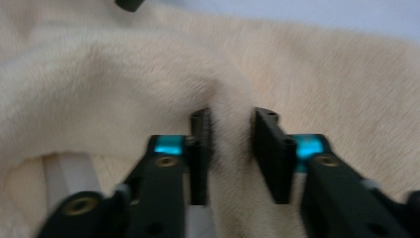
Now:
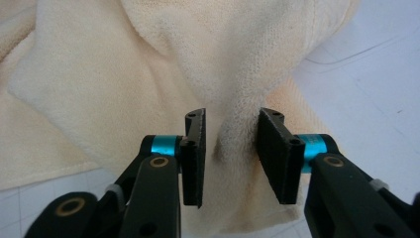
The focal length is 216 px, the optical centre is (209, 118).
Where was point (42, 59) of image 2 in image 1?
out of view
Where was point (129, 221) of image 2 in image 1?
on the gripper
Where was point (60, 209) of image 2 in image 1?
on the gripper
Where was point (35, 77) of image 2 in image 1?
out of view
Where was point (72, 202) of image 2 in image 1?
on the gripper
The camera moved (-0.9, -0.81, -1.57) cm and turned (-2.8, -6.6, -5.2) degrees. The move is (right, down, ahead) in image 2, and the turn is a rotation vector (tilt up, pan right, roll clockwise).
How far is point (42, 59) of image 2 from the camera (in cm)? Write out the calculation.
In image 1: out of view, so can't triangulate
Depth ≈ 15.0 cm
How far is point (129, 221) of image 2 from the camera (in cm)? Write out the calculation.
In image 1: it moves with the camera, so can't triangulate
Depth ≈ 4.7 cm
